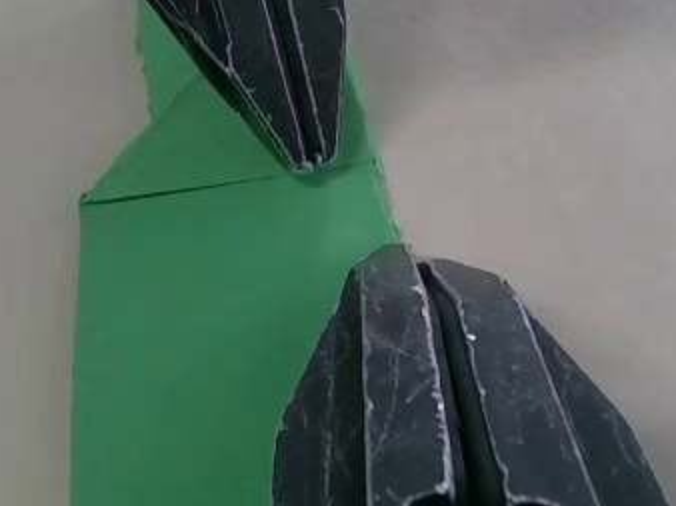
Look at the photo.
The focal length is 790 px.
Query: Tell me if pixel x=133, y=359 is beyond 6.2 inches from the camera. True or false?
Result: False.
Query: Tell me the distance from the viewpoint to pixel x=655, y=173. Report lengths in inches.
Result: 4.3 inches.
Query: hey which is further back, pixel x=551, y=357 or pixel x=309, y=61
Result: Pixel x=309, y=61.
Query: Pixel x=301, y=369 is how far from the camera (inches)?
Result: 4.0 inches.
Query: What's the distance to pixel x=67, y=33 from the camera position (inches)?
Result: 5.1 inches.
